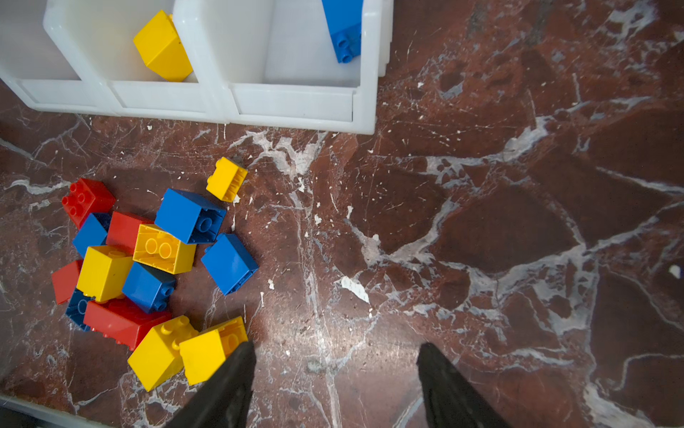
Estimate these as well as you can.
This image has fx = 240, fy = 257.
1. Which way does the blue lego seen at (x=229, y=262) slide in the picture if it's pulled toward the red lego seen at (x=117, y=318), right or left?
left
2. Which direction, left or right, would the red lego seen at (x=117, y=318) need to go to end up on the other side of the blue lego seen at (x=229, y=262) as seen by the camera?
right
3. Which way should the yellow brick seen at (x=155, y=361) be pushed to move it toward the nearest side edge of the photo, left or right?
left
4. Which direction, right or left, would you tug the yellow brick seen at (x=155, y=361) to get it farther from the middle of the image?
left
